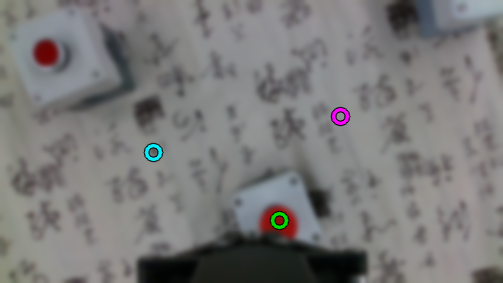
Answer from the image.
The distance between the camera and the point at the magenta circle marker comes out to 394 mm.
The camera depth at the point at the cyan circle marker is 402 mm.
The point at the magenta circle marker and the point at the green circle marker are 137 mm apart.
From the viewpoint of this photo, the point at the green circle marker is 339 mm away.
